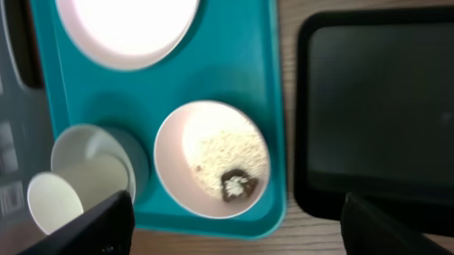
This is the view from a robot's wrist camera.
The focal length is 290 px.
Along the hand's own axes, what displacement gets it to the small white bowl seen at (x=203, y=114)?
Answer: 34 mm to the left / 67 mm down / 196 mm forward.
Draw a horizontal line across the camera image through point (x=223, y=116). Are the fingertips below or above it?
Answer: Below.
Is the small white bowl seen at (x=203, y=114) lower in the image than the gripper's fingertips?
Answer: No.
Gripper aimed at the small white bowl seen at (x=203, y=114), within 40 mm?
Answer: No.
